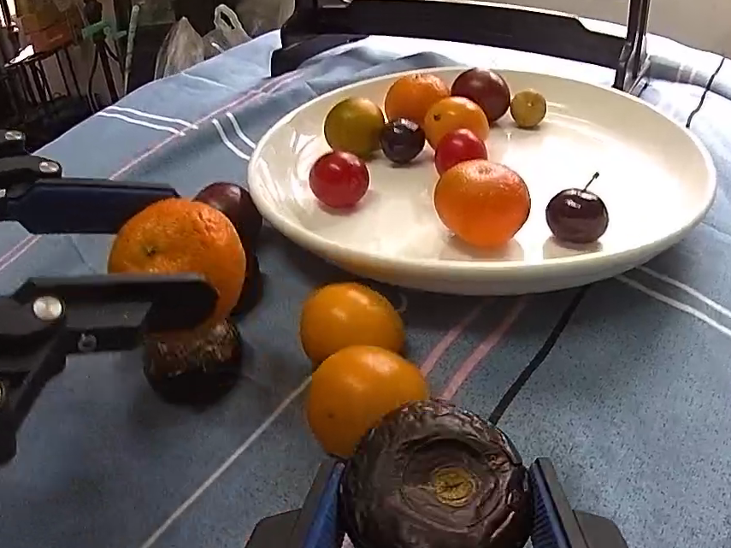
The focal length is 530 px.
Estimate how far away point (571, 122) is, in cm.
33.3
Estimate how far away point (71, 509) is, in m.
0.15
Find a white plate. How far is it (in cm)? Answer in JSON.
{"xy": [656, 183], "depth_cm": 27.3}
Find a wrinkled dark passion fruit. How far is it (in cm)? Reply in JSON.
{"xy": [437, 511], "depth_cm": 10.3}
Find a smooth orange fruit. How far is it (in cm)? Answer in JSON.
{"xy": [342, 315], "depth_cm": 18.7}
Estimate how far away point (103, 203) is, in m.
0.14
